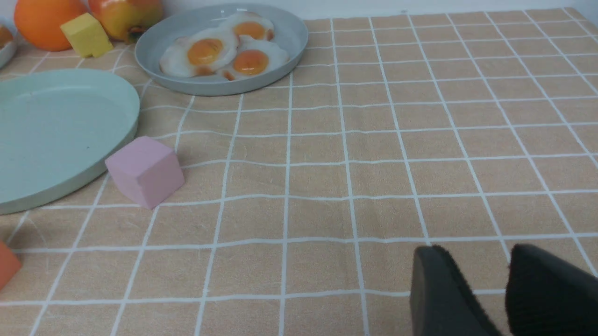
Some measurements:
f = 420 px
Find the distance between the mint plate seen at (56, 135) and the camera. Measure in millimeters. Answer in JSON.
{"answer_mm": 379}
Tell me the distance between the camera and the eggs seen at (224, 49). Measure in millimeters. Answer in JSON.
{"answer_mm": 459}
Pick the nearer of the spot at (151, 227) and the spot at (118, 33). Answer in JSON.
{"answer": "spot at (151, 227)"}
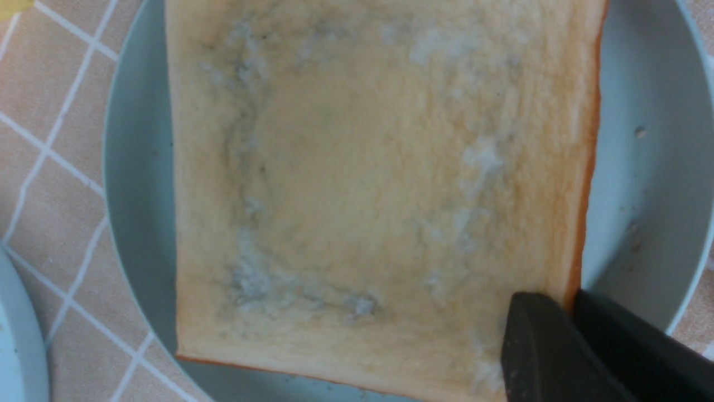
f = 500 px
Find the distance between the top toast slice seen at (380, 183) and the camera. Measure in millimeters. Answer in JSON.
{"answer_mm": 125}
Tell me the distance between the camera and the spot at (203, 135). Measure in millimeters. Answer in JSON.
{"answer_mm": 141}
Pick the nearer of the spot at (281, 224) and the spot at (29, 297). Answer in JSON.
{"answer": "spot at (281, 224)"}
